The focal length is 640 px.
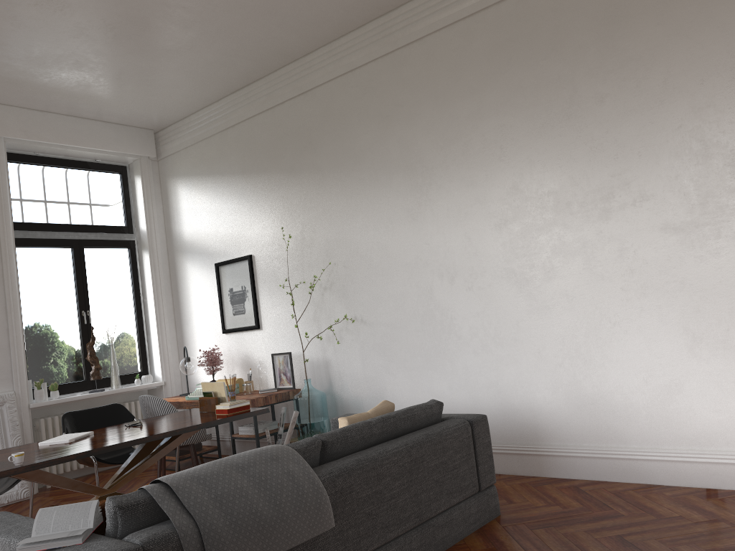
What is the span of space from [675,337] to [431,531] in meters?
2.09

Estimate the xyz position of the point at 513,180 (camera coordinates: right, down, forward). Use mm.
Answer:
(1126, -840, 4905)

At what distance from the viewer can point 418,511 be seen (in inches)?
135

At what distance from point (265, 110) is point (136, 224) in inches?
96.5

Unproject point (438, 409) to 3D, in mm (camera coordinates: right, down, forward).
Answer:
(444, 754, 3999)

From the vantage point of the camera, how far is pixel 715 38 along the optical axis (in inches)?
157

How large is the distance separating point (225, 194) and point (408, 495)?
475 cm

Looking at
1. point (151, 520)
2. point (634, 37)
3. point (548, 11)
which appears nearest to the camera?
point (151, 520)

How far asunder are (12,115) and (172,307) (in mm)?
2725

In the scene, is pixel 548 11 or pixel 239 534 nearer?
pixel 239 534

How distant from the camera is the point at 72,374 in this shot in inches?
282

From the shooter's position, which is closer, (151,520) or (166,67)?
(151,520)

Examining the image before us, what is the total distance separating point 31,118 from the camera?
266 inches

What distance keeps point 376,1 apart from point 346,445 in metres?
3.84

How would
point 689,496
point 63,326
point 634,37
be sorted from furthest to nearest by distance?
1. point 63,326
2. point 634,37
3. point 689,496

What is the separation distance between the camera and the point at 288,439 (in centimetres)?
572

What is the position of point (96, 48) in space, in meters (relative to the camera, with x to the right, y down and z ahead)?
(-2.38, -2.12, 5.60)

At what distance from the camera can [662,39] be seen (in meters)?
4.18

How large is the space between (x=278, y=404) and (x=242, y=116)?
3136 millimetres

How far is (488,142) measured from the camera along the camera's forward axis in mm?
5030

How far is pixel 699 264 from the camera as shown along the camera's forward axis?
13.4ft

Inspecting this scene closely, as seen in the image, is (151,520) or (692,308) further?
(692,308)

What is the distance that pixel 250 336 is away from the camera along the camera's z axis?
6.99 metres
